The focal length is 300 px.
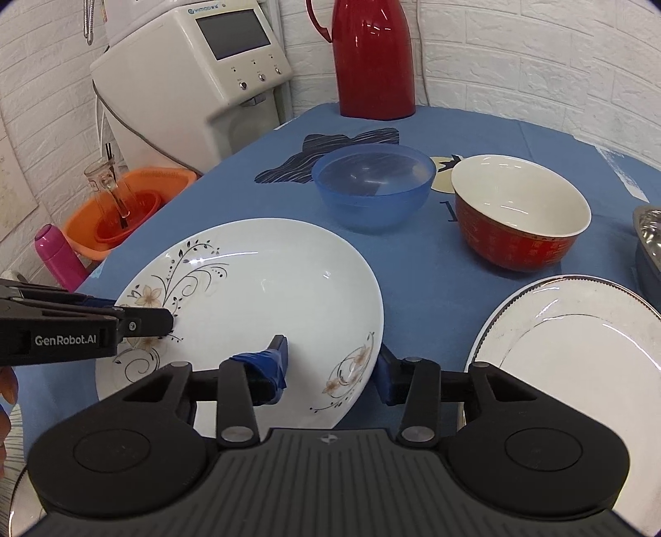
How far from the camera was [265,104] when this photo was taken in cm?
60.5

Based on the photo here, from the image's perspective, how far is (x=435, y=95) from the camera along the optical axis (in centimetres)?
50.2

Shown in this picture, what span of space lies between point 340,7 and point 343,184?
1.191 feet

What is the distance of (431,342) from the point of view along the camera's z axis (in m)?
0.17

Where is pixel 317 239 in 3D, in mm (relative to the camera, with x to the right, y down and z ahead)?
(-8, -18, 184)

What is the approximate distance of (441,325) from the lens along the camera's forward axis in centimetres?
18.1

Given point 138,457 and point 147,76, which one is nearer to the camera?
point 138,457

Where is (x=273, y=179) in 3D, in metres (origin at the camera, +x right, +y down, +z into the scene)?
(-0.068, -0.104, 0.344)

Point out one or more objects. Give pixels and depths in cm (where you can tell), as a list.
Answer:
- pink bottle [60,255]
- white machine [186,83]: 42.5 cm
- blue plastic bowl [371,186]: 28.2 cm
- metal bowl [648,231]

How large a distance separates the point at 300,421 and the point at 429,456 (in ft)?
0.30

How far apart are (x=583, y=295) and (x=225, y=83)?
1.805ft

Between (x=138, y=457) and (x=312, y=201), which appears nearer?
(x=138, y=457)

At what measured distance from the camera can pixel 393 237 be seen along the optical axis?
0.25m

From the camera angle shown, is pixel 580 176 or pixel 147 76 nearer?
pixel 580 176

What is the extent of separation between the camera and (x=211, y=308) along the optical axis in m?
0.18

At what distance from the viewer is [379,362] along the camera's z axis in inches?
4.59

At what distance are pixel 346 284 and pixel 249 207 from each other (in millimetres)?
182

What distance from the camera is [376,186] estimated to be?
282 millimetres
